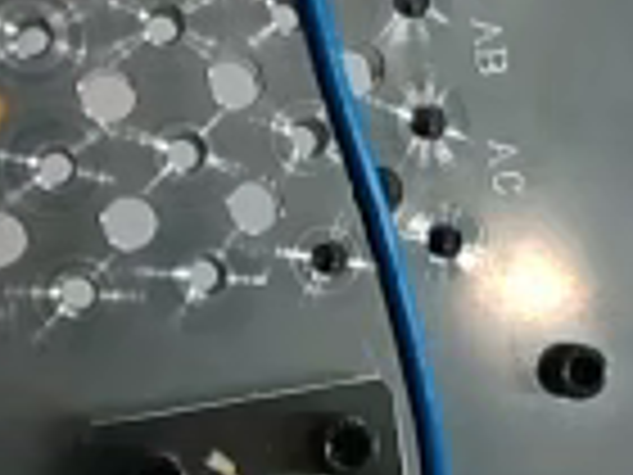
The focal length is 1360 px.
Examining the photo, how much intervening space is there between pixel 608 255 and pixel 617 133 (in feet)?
0.069

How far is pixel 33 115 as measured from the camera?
21.9cm

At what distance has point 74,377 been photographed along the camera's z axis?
8.62 inches

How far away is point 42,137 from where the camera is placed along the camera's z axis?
0.718 feet

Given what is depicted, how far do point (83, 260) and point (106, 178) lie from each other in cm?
1.3

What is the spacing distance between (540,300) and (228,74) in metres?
0.064

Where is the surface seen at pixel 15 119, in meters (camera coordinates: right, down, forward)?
(-0.046, -0.018, 0.218)

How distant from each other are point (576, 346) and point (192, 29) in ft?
0.268

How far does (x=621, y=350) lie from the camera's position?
0.764ft

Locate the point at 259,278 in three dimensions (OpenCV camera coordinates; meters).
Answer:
(-0.009, 0.007, 0.224)

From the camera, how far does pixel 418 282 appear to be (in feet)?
0.747

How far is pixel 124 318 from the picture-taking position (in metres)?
0.220

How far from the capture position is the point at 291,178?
0.737 ft

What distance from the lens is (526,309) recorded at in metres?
0.231

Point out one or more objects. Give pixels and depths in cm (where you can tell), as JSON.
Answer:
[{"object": "small bracket plate", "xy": [241, 436], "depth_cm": 21.8}, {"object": "blue cable", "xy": [368, 165]}]
